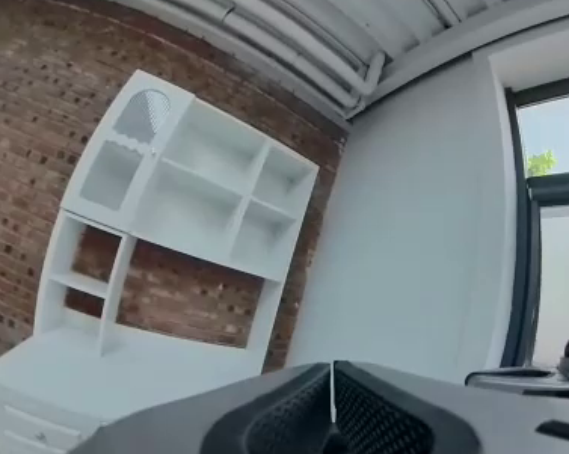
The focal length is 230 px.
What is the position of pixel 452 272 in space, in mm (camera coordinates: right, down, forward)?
(581, 155, 650)

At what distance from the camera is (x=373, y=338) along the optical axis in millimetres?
844

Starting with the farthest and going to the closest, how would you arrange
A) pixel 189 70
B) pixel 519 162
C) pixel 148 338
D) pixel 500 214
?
pixel 189 70 → pixel 148 338 → pixel 519 162 → pixel 500 214

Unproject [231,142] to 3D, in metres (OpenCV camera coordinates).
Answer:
(-0.282, -0.441, 1.173)

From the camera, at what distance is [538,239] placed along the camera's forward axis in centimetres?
57.7

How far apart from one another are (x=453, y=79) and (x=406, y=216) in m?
0.86

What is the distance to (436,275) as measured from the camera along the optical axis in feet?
2.30

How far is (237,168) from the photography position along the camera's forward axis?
1.23 m

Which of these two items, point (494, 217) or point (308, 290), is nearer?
point (494, 217)

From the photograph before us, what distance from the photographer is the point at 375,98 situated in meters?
1.44

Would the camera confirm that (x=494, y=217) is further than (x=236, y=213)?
No

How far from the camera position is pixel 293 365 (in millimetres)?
1256

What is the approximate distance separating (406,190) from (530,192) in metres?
0.56

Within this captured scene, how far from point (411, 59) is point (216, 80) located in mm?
1214

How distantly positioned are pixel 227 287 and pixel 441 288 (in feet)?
3.48

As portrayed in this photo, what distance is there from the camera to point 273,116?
1454 mm

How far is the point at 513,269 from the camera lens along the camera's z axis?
58.4 cm

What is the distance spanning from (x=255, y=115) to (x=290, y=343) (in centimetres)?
147.9

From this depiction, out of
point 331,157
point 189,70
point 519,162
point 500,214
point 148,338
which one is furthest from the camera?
point 331,157

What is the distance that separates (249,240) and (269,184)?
33.8cm

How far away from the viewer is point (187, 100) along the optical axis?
0.92 metres

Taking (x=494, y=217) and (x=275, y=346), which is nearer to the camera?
(x=494, y=217)

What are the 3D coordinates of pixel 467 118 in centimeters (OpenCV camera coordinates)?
(80.5, -52.1, 78.3)
